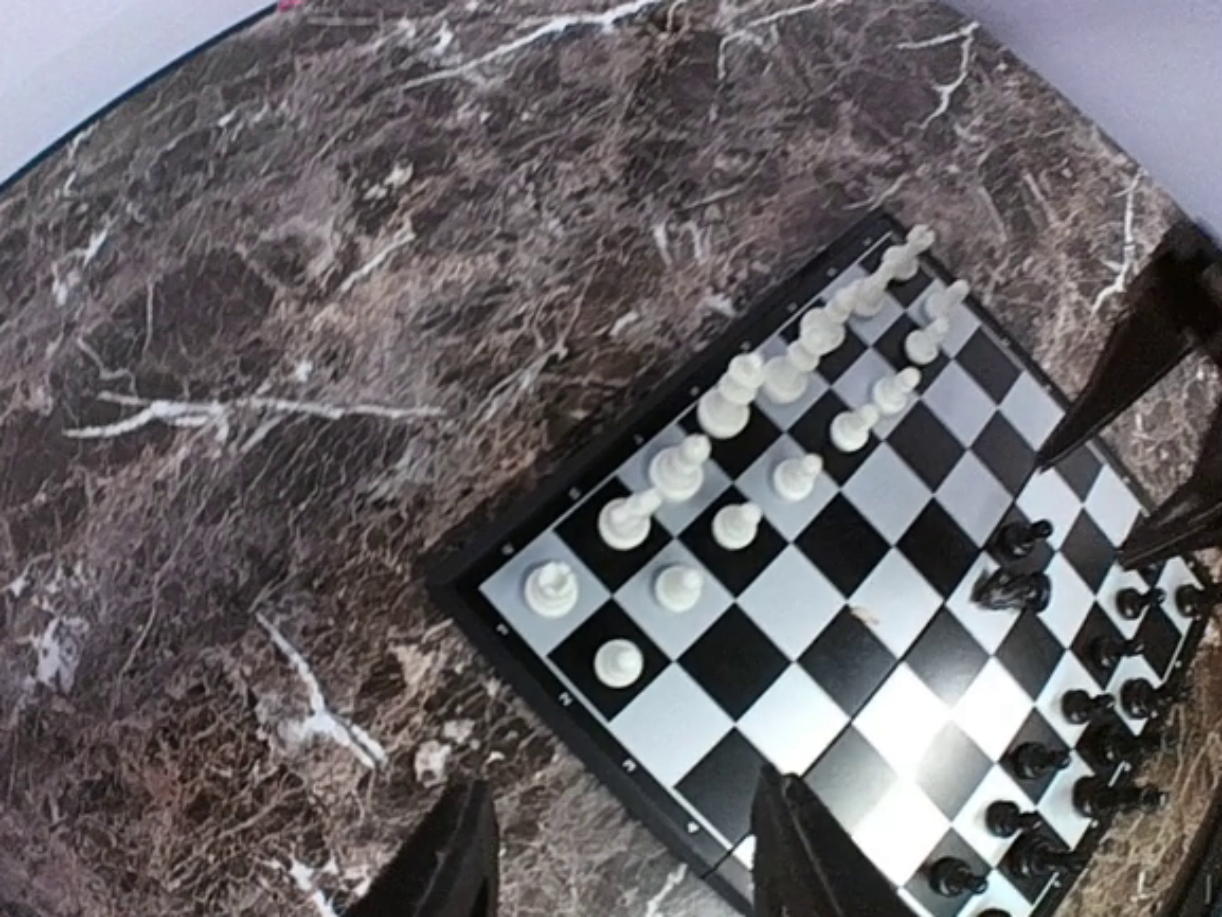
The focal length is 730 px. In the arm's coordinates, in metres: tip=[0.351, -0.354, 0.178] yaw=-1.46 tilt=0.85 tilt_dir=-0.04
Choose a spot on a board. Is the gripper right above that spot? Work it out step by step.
Board: pixel (835, 655)
Spot straight below the gripper: (546, 765)
Gap right in the picture ≈ 0.105 m
Gap up in the picture ≈ 0.037 m
Picture right, in the arm's axes = (cos(yaw), sin(yaw)) = (cos(-1.46), sin(-1.46)) = (0.111, -0.994)
Picture up, in the arm's axes = (-sin(yaw), cos(yaw)) = (0.994, 0.111)
Move = gap right × picture right + gap up × picture up = 0.105 × (0.111, -0.994) + 0.037 × (0.994, 0.111) = (0.048, -0.100) m
Target = tip + move = (0.351, -0.354) + (0.048, -0.100) = (0.399, -0.454) m
Length of the move = √(0.048² + (-0.100)²) = 0.111 m
Lined up (within 0.02 m)? 0.111 ≥ 0.02, so no
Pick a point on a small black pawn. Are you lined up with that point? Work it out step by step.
Small black pawn: pixel (949, 877)
Spot straight below the gripper: (546, 765)
Gap right in the picture ≈ 0.150 m
Gap up in the picture ≈ -0.057 m
Picture right, in the arm's axes = (cos(yaw), sin(yaw)) = (cos(-1.46), sin(-1.46)) = (0.111, -0.994)
Picture up, in the arm's axes = (-sin(yaw), cos(yaw)) = (0.994, 0.111)
Move = gap right × picture right + gap up × picture up = 0.150 × (0.111, -0.994) + (-0.057) × (0.994, 0.111) = (-0.040, -0.155) m
Target = tip + move = (0.351, -0.354) + (-0.040, -0.155) = (0.311, -0.509) m
Length of the move = √((-0.040)² + (-0.155)²) = 0.160 m
Lined up (within 0.02 m)? 0.160 ≥ 0.02, so no
